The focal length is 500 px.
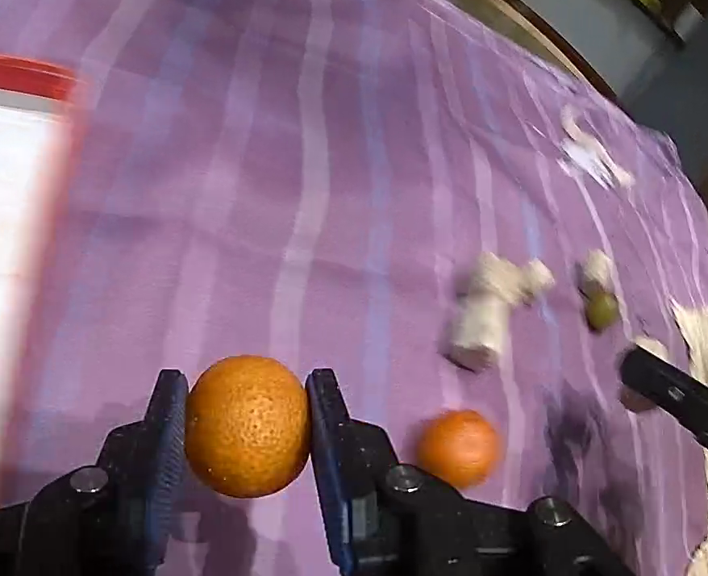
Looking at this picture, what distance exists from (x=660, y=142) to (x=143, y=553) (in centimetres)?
76.2

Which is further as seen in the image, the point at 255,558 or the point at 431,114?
the point at 431,114

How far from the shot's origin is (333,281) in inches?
9.22

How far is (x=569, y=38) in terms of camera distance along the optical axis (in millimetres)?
1480

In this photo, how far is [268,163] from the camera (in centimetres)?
24.6

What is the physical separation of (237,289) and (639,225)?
0.435m

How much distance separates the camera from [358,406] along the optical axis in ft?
0.693

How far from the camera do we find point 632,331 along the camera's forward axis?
13.43 inches

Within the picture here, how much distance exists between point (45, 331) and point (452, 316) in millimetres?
196

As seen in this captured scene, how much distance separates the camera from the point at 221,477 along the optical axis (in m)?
0.103

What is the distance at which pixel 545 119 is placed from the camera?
462mm

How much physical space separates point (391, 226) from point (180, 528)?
18.3cm

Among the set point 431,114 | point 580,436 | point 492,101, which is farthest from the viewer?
point 492,101

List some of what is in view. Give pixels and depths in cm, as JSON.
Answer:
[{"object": "red-rimmed white tray", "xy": [56, 88], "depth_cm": 18.9}, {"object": "purple striped cloth", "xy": [290, 164], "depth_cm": 25.4}]

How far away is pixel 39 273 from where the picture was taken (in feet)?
0.546

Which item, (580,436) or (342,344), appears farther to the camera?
(580,436)

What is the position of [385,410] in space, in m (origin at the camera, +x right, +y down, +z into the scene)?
(0.015, 0.054, 0.216)

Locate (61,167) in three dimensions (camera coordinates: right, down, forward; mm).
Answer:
(-115, -48, 168)
